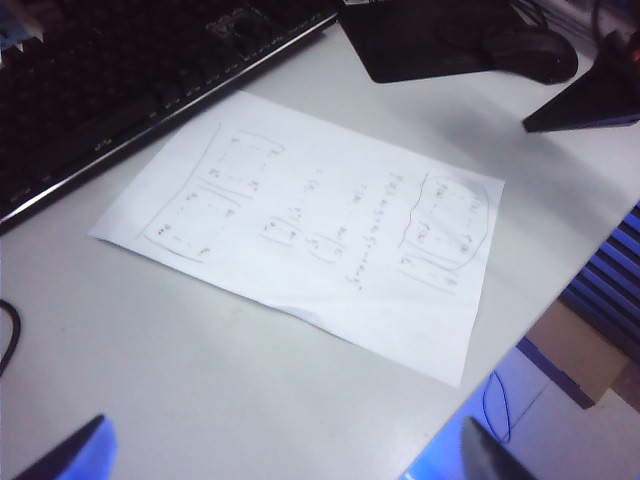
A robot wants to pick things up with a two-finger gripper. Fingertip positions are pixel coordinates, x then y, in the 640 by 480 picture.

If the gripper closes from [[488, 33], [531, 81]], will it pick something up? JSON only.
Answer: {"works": false, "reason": "slips"}

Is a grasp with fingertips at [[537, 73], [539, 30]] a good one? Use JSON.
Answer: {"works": true}

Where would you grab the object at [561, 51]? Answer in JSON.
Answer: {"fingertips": [[521, 26], [522, 65]]}

